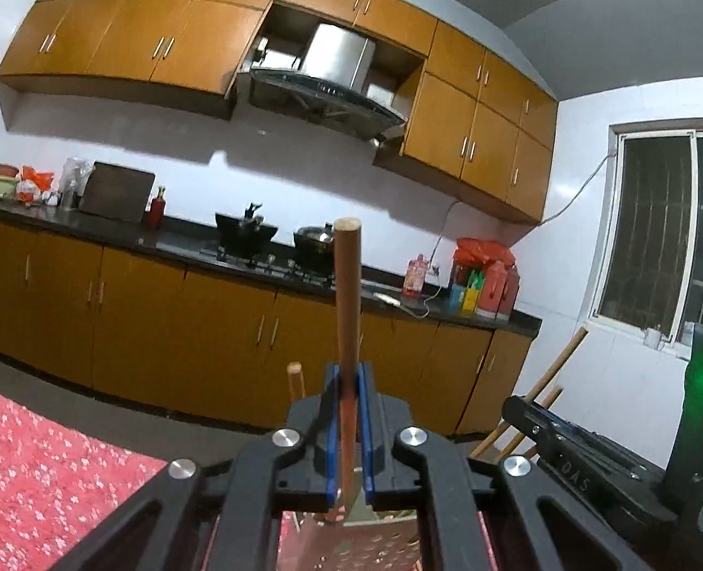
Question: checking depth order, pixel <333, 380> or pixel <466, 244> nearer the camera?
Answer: Pixel <333, 380> sits closer.

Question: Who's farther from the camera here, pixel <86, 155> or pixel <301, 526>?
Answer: I'd go with pixel <86, 155>.

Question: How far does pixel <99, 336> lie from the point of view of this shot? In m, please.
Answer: About 1.11 metres from the camera.

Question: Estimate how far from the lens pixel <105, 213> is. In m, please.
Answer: Close to 1.42 metres.

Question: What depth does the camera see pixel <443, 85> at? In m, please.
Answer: Roughly 1.58 metres from the viewpoint.

